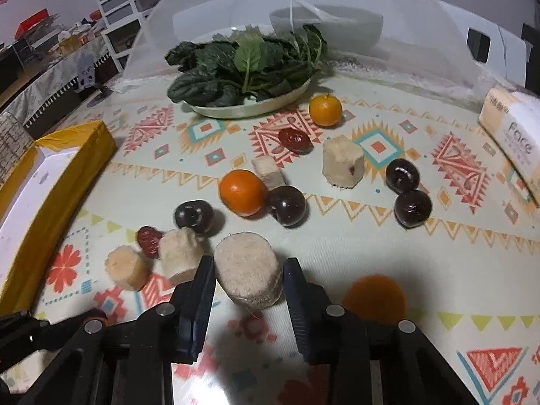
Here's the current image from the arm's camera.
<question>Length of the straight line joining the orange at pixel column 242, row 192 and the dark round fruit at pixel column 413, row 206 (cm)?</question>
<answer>Best guess: 11.6 cm.</answer>
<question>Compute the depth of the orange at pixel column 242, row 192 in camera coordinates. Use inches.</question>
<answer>The orange at pixel column 242, row 192 sits about 6.3 in away.</answer>
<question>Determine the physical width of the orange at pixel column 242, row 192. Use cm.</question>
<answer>The orange at pixel column 242, row 192: about 3.3 cm.</answer>
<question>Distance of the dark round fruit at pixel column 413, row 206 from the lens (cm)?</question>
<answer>It's 13.5 cm away.</answer>
